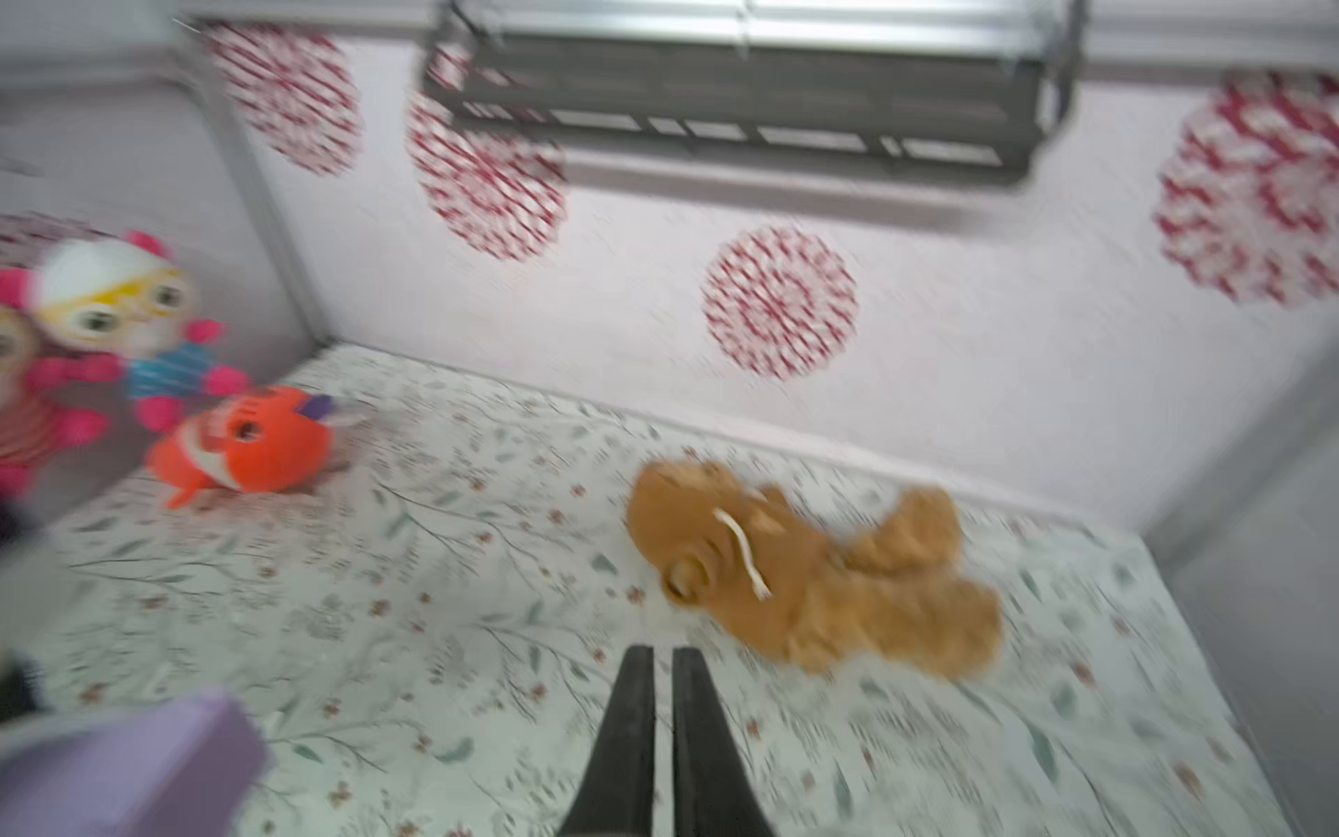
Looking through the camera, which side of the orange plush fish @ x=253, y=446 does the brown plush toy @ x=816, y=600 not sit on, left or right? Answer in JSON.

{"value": "left"}

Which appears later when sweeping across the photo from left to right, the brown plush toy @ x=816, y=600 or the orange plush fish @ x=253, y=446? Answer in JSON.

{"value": "the brown plush toy"}

